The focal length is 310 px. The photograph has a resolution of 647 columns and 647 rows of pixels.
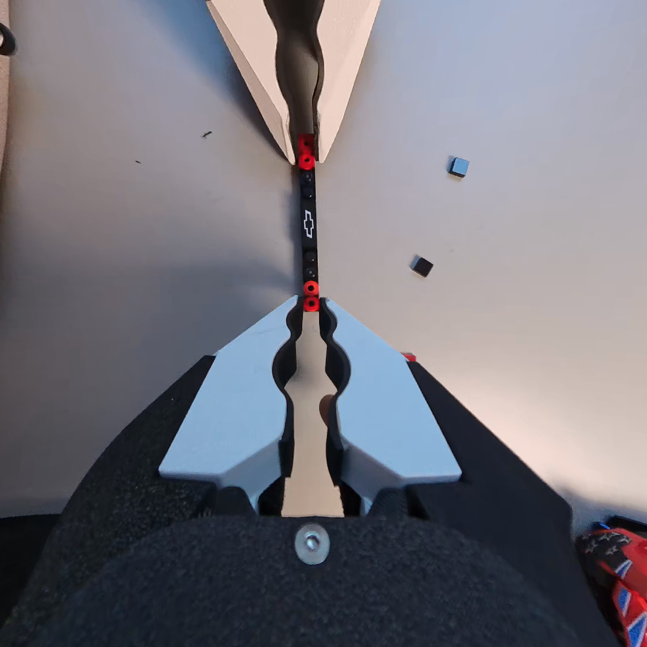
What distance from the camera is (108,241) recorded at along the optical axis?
0.516 feet

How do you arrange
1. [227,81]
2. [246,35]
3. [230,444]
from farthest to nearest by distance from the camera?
[227,81], [246,35], [230,444]

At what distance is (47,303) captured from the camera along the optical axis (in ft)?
0.511

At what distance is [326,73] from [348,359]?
0.116 m

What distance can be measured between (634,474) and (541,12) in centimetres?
26.3

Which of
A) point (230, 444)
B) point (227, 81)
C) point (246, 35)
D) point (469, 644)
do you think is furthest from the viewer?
point (227, 81)

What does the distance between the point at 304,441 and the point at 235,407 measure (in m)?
0.102

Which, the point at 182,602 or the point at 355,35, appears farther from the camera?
the point at 355,35

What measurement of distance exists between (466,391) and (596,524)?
111 millimetres

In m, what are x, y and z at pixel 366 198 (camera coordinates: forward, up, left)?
(0.167, 0.067, -0.023)

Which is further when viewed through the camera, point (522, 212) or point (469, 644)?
point (522, 212)

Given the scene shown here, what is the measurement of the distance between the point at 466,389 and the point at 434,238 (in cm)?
8.6

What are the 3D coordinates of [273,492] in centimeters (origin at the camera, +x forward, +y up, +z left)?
(16.7, -9.4, 2.8)

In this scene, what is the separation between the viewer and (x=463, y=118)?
0.169 meters

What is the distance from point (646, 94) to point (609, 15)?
46 mm

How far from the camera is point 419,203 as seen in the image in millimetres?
169

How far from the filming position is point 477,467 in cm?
6.6

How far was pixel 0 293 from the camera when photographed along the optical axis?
15.4cm

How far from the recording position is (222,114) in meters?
0.160

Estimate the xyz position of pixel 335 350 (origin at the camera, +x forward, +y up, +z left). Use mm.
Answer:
(102, -9, -4)

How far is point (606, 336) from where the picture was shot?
0.180 metres

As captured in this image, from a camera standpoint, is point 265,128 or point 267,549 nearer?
point 267,549

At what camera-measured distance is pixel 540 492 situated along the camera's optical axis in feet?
0.574
